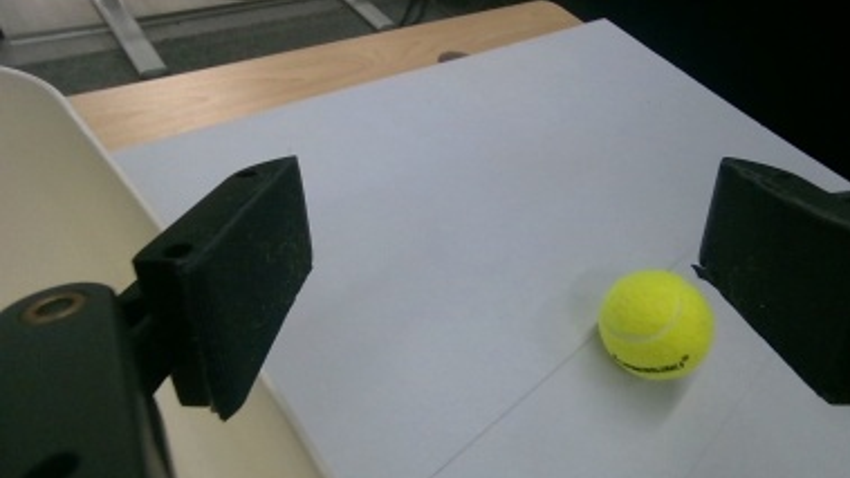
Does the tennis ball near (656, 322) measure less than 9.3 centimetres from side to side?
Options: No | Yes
Yes
